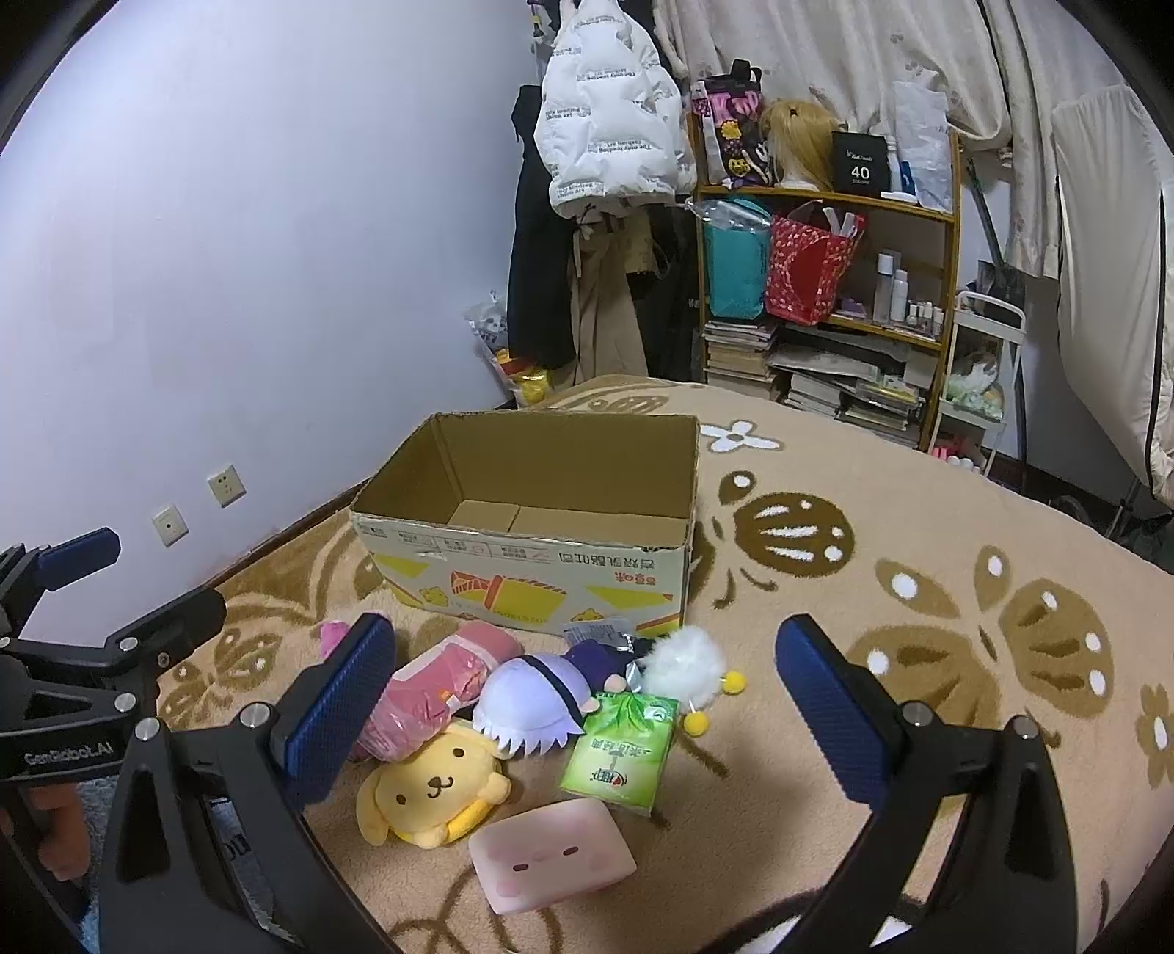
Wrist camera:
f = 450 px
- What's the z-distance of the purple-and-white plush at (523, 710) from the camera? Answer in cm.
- Approx. 23.4 centimetres
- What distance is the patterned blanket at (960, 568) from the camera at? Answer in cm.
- Approx. 31.3 centimetres
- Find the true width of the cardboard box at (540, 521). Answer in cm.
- Approx. 17.9 centimetres
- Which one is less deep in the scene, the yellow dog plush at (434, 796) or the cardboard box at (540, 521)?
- The yellow dog plush
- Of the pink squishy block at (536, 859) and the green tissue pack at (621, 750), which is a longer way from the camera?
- The green tissue pack
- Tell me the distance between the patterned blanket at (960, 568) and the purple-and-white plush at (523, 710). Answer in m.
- Approx. 0.399 metres
